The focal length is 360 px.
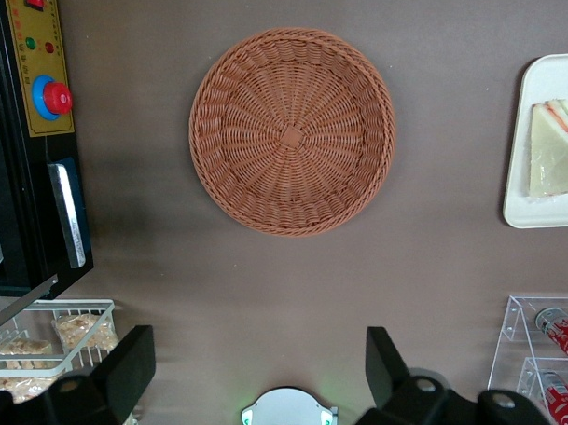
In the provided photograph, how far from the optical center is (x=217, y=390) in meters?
0.731

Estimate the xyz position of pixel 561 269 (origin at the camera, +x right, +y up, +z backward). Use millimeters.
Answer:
(487, -100, -621)

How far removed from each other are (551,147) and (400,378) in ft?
1.954

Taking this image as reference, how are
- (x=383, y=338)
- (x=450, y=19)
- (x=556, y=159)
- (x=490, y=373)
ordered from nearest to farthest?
(x=383, y=338)
(x=450, y=19)
(x=556, y=159)
(x=490, y=373)

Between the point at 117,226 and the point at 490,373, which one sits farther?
the point at 490,373

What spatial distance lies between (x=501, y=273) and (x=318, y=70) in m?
0.470

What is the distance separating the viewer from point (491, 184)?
1.899ft

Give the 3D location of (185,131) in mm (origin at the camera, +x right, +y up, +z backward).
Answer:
(-155, 126, -570)

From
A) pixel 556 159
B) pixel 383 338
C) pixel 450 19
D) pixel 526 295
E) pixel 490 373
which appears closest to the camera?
pixel 383 338

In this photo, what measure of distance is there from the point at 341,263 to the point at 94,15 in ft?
1.763

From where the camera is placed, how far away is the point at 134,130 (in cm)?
57.1

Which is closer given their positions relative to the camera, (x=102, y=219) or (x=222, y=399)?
(x=102, y=219)

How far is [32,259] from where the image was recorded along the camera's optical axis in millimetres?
489

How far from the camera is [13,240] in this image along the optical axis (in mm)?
480

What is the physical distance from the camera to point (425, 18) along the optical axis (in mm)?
508

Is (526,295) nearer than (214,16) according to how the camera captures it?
No

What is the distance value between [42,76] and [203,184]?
249 millimetres

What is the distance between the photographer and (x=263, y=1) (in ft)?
1.669

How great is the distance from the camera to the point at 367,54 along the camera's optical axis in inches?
20.67

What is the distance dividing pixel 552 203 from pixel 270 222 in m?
0.464

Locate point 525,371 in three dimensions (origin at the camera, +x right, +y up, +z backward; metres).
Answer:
(0.468, -0.308, -0.686)

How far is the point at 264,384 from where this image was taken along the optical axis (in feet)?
2.368

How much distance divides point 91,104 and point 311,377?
62.6 cm
